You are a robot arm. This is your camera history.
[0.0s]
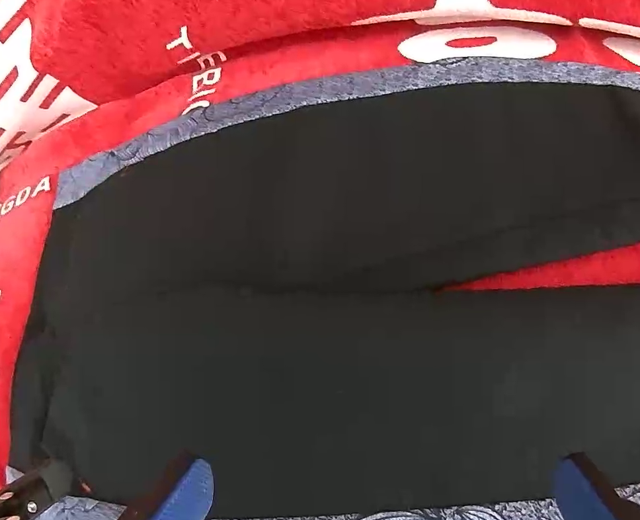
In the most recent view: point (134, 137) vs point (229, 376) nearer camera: Point (229, 376).
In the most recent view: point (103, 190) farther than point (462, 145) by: 0.108 m.
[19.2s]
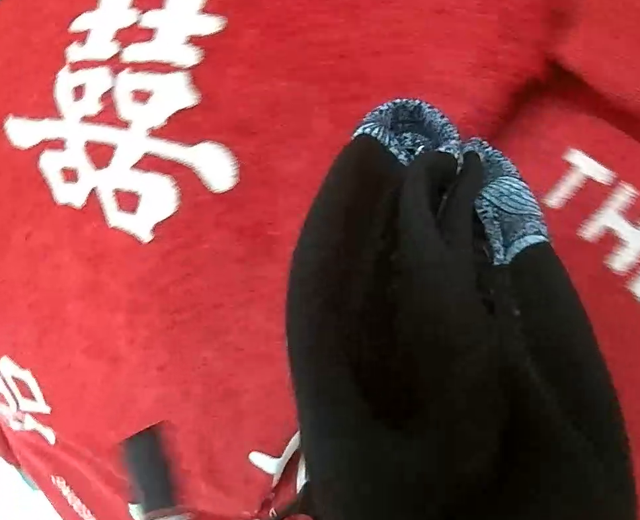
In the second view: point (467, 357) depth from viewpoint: 0.095 m.
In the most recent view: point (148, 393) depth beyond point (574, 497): 0.289 m.
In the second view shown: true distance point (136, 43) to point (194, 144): 0.085 m.
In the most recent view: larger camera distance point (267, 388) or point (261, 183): Point (267, 388).
